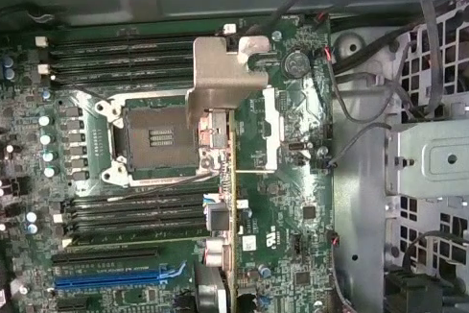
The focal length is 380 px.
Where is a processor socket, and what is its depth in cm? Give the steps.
Location: (159, 138)
Edge pixels: (152, 91), (159, 186)
Apparent size = sqrt((159 - 152)**2 + (186 - 91)**2) = 95 px
Physical size ~ 7.7 cm
Depth = focal length * physical size / apparent size = 380 * 7.7 / 95 = 30.8 cm
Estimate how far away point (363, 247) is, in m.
0.35
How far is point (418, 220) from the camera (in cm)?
31.1
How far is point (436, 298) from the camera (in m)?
0.26
